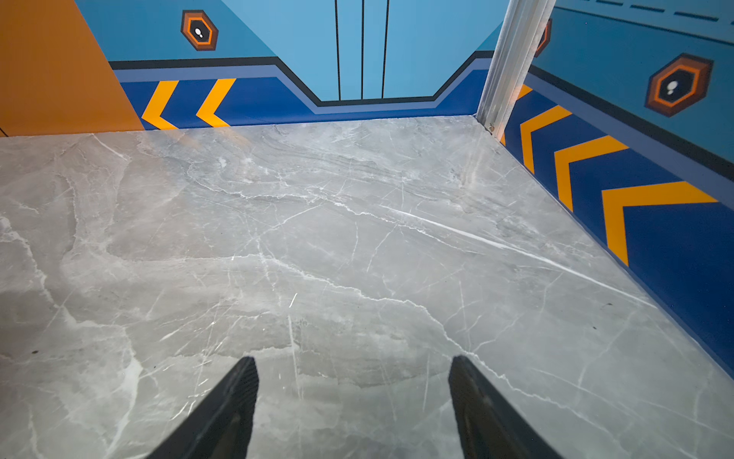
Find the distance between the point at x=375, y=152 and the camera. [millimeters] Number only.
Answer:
346
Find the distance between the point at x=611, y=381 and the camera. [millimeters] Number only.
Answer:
161
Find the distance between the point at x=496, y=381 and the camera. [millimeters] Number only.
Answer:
161
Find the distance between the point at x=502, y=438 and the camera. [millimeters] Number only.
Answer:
65
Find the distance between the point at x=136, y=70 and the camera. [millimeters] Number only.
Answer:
373
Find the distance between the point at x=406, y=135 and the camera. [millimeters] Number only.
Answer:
377
